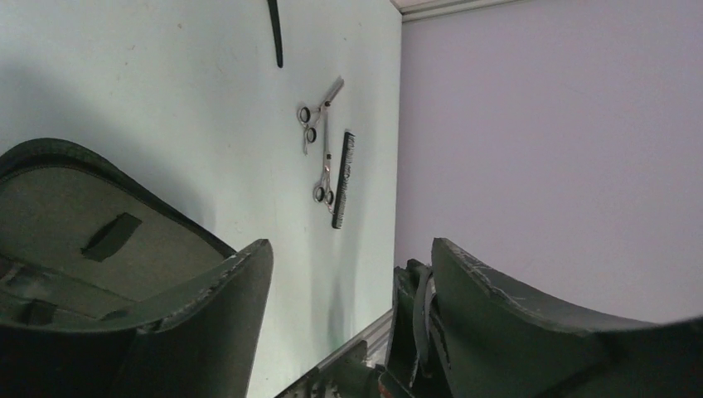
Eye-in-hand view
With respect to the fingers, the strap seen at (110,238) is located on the left.
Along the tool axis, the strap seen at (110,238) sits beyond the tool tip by 7.2 cm.
